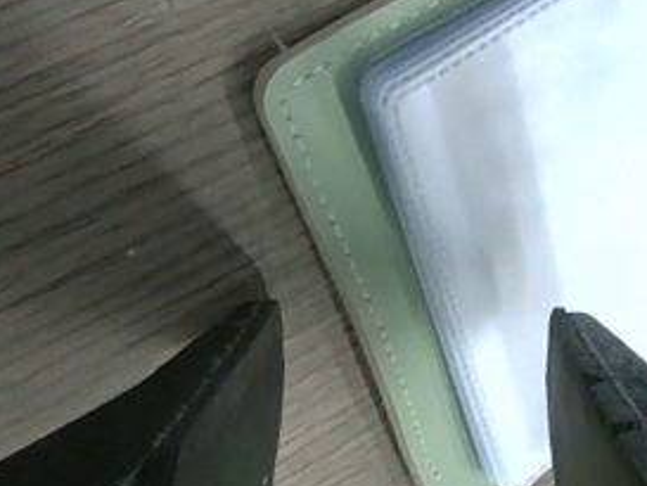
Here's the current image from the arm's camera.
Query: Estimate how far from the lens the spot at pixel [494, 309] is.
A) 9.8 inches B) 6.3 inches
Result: B) 6.3 inches
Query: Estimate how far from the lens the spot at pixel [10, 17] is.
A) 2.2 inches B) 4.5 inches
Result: B) 4.5 inches
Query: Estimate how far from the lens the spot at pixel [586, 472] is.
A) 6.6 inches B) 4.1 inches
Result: B) 4.1 inches
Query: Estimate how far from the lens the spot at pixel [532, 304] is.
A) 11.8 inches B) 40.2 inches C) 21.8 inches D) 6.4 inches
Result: D) 6.4 inches
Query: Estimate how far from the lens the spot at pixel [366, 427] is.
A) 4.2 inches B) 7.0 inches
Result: B) 7.0 inches
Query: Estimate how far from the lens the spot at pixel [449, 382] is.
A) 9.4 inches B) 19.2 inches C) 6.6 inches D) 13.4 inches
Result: C) 6.6 inches
